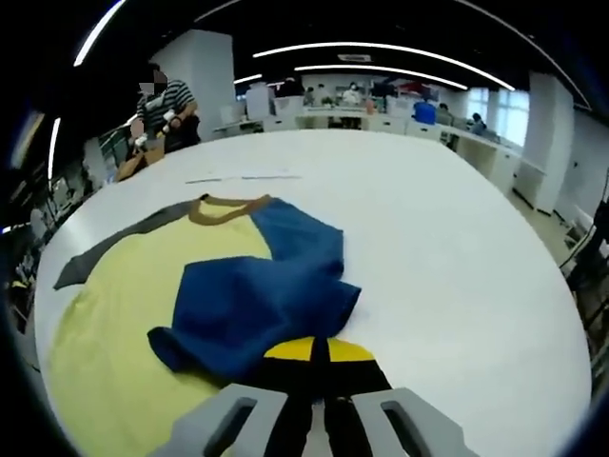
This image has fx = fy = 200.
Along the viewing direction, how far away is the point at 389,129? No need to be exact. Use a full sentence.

The distance from the camera to the point at 389,129 is 1747 mm.

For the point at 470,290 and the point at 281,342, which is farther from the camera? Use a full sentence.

Comparing how far the point at 470,290 and the point at 281,342 are from the camera, the farther is the point at 470,290.

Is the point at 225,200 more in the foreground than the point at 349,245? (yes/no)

no

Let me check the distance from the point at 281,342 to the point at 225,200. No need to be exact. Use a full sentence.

From the point at 281,342 to the point at 225,200 it is 242 mm.

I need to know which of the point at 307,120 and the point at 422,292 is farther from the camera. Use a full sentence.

Of the point at 307,120 and the point at 422,292, the more remote from the camera is the point at 307,120.

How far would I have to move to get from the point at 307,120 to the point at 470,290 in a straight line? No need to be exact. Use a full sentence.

A string stretched from the point at 307,120 to the point at 470,290 would measure 2638 mm.

